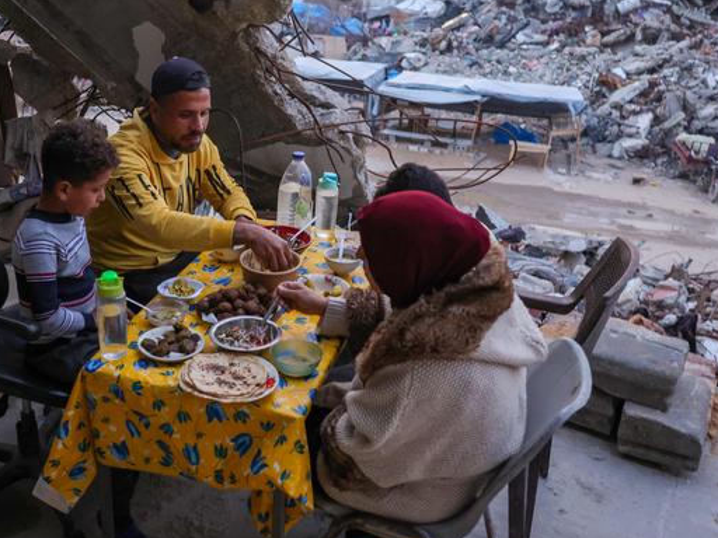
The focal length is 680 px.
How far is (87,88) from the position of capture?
213 inches

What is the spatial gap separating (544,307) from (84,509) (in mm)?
2121

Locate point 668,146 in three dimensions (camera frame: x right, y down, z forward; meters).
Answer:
(7.62, -3.03, 16.86)

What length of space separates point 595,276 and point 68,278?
219 cm

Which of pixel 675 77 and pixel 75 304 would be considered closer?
pixel 75 304

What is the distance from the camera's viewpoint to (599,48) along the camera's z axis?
77.6ft

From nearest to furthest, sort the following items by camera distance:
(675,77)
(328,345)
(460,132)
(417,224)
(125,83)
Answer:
(417,224) → (328,345) → (125,83) → (460,132) → (675,77)

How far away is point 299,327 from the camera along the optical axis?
92.2 inches

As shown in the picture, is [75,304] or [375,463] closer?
[375,463]

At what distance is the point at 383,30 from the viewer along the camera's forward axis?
2784 cm

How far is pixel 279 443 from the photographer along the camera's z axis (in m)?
1.89

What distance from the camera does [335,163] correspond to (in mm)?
4947

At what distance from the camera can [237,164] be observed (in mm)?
4795

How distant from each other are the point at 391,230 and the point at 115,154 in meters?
1.16

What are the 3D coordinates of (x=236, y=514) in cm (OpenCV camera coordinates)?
(-51, 102, 284)

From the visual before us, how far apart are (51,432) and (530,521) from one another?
2.12m

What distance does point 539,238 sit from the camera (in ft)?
27.6

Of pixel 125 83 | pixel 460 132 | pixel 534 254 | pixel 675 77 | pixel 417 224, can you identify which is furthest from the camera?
pixel 675 77

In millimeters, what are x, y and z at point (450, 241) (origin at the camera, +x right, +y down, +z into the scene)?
(239, -72, 1772)

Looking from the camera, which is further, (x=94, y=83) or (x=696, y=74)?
(x=696, y=74)

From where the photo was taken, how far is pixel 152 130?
2.95 meters

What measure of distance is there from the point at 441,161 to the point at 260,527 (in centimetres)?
1416

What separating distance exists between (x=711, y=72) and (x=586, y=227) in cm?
1238
